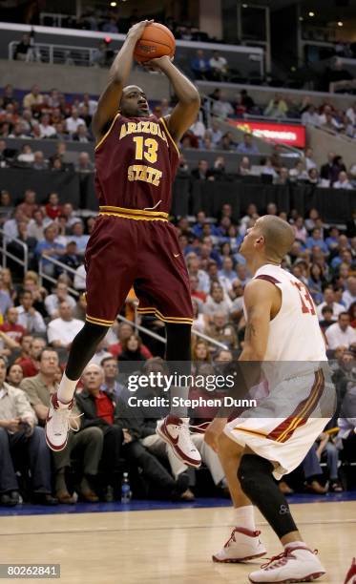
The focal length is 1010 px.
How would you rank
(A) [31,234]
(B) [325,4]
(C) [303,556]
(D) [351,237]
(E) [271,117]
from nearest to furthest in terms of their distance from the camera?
1. (C) [303,556]
2. (A) [31,234]
3. (D) [351,237]
4. (E) [271,117]
5. (B) [325,4]

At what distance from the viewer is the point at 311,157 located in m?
26.3

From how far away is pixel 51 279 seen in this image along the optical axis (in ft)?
48.1

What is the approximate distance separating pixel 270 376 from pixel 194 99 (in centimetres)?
169

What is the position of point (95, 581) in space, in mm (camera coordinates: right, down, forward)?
(-438, 1546, 5391)

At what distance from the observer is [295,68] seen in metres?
33.3

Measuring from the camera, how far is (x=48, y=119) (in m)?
21.4

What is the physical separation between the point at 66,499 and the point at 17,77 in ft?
53.7

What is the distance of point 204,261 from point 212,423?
10.5 m

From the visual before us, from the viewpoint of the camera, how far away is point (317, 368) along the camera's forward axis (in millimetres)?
5652

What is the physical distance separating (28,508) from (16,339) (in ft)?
10.7

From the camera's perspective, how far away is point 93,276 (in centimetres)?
581

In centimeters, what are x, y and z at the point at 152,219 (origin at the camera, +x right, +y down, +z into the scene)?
(-15, -43, 591)

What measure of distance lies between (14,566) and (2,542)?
1.33 metres

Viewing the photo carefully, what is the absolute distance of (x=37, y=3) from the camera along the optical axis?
2931 centimetres

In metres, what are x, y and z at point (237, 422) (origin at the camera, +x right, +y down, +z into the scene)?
(0.33, 0.74, 5.70)

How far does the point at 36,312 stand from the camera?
1304cm

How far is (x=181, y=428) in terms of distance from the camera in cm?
609

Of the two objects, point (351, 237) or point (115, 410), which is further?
point (351, 237)

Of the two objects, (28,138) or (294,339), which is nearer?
(294,339)

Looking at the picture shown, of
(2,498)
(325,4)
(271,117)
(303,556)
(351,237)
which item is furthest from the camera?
(325,4)

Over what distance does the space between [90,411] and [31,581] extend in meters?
4.98

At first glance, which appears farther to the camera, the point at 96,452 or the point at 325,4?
the point at 325,4
